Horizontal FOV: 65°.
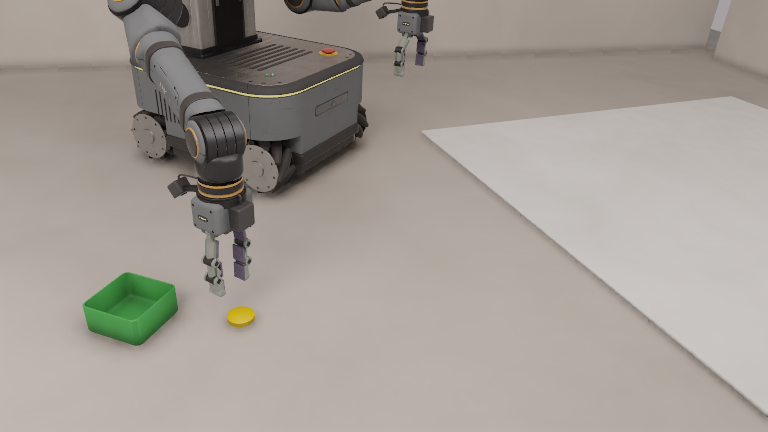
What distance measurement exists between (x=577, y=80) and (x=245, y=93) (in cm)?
148.0

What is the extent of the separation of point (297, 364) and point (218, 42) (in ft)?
2.828

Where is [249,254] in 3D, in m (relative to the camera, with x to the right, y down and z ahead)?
(-0.253, 0.073, 1.126)

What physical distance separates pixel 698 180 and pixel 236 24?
47.53 inches

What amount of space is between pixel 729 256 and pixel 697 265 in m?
0.090

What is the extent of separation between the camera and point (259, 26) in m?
2.207

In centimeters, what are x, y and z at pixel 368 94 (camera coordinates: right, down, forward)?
(-5.2, -40.5, 199.1)

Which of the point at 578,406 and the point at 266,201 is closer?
the point at 578,406

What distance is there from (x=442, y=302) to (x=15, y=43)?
1.807m

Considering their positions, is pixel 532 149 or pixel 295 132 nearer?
pixel 295 132

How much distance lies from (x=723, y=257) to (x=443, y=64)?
143.1 cm

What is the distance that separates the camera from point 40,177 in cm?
135.5

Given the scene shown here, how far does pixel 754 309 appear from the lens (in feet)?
3.414

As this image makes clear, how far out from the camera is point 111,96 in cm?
184.7

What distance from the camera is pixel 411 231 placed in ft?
4.035

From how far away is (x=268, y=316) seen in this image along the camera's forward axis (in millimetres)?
972

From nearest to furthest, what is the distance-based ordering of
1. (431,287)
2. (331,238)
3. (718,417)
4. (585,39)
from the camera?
(718,417) < (431,287) < (331,238) < (585,39)

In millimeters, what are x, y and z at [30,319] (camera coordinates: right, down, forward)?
(-554, 162, 937)

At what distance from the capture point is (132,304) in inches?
38.44

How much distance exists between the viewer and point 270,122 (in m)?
1.247

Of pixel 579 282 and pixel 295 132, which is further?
pixel 295 132

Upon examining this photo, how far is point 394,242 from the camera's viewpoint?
3.902ft

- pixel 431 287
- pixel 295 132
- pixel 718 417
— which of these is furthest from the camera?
pixel 295 132
